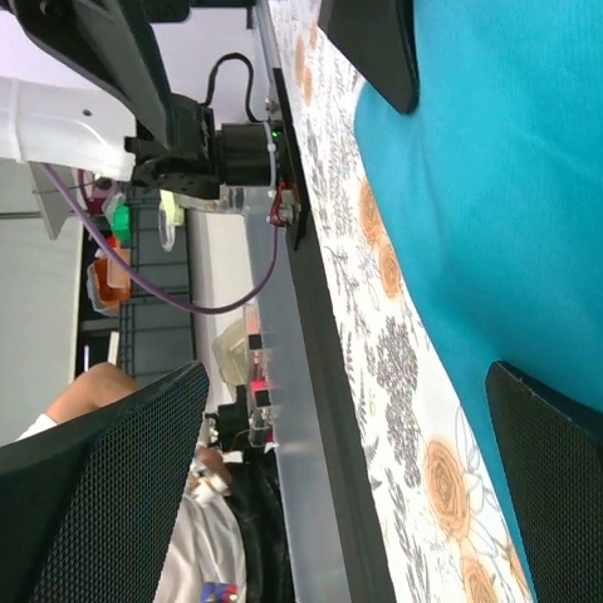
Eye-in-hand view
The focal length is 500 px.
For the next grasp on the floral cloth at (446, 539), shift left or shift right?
right
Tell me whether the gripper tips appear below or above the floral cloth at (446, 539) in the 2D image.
above
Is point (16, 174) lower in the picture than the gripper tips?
no
